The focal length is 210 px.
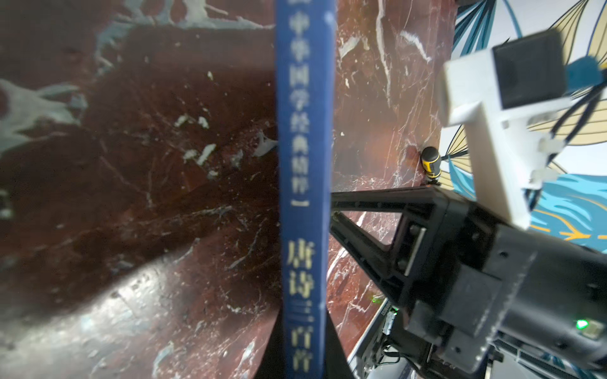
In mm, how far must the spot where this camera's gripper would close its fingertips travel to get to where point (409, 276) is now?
64

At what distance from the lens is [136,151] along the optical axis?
0.292 ft

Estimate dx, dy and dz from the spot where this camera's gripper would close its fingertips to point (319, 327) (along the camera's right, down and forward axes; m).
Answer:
(0.004, -0.016, -0.039)

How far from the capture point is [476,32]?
419 mm

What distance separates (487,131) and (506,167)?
0.060 feet

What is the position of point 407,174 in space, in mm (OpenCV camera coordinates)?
(173, -22, 349)

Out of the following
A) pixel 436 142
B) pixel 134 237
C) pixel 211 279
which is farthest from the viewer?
pixel 436 142

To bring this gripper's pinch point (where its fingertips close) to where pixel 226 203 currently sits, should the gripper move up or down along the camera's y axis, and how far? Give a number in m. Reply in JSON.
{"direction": "up", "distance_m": 0.042}

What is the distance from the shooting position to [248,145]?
12.7cm

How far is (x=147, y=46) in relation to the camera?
8.5 centimetres

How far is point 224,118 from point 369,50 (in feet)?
0.532

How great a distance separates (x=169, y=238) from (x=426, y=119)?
1.328 feet

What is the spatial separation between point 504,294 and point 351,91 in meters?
0.167

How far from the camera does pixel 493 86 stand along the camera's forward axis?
103 millimetres

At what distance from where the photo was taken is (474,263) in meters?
0.096

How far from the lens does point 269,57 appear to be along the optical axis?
0.126 m

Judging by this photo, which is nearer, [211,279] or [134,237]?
[134,237]

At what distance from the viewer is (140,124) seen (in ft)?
0.290

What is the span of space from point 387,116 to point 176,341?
27.2 cm

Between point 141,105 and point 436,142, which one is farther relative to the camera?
point 436,142

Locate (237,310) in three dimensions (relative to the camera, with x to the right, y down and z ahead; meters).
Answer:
(-0.044, 0.077, 0.143)

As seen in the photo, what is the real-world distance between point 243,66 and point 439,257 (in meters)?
0.142

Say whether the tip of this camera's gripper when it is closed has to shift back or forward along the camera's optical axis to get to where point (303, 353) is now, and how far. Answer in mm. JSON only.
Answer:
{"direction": "back", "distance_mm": 37}

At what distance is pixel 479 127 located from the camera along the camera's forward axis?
11.2cm

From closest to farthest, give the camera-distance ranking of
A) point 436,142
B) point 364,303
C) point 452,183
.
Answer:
point 364,303, point 436,142, point 452,183

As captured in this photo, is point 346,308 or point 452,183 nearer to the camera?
point 346,308

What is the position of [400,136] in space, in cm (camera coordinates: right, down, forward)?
(13.5, -6.8, 29.4)
